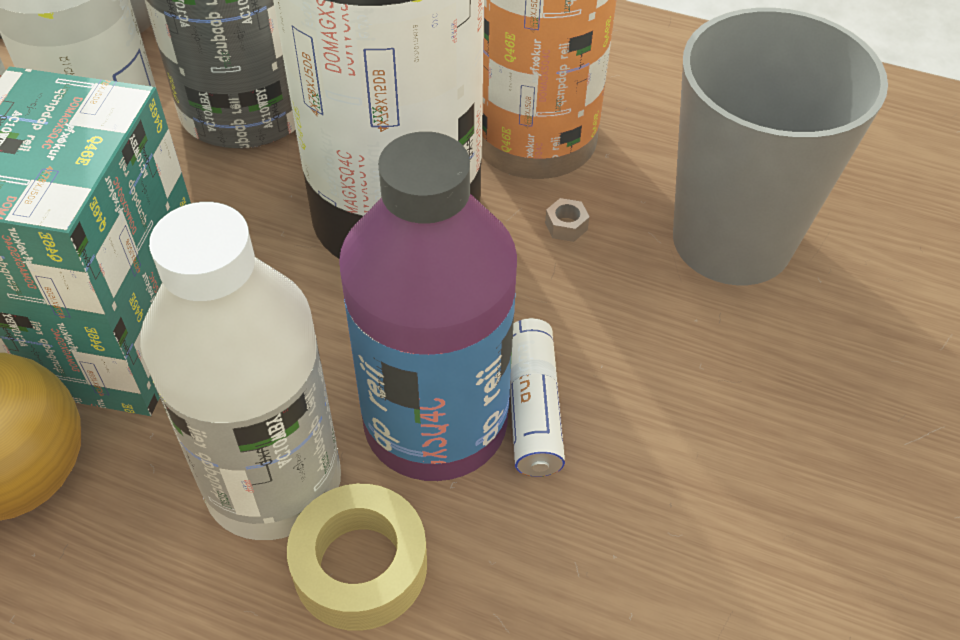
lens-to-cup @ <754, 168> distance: 432 millimeters.
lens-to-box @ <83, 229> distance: 370 millimeters.
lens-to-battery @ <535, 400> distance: 438 millimeters.
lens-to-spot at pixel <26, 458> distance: 389 millimeters.
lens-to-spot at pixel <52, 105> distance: 400 millimeters.
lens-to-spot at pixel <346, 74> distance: 412 millimeters.
